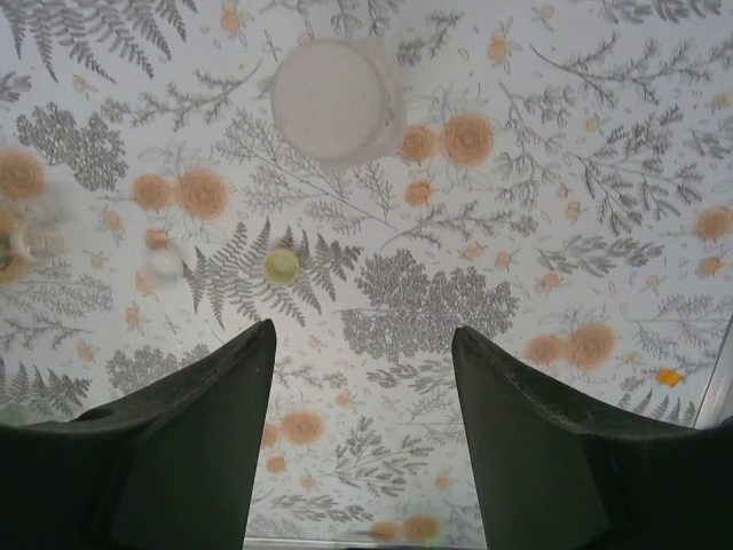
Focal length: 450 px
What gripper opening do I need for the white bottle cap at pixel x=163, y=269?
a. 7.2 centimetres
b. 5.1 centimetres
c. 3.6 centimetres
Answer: c
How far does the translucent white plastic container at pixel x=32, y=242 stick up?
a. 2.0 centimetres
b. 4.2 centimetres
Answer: b
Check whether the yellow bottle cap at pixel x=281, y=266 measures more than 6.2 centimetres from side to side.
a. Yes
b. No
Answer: b
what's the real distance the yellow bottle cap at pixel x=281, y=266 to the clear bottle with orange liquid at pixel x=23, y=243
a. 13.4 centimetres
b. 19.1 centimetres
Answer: b
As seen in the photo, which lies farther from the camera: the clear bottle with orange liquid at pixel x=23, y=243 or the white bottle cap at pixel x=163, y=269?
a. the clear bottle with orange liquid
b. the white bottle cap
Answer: b
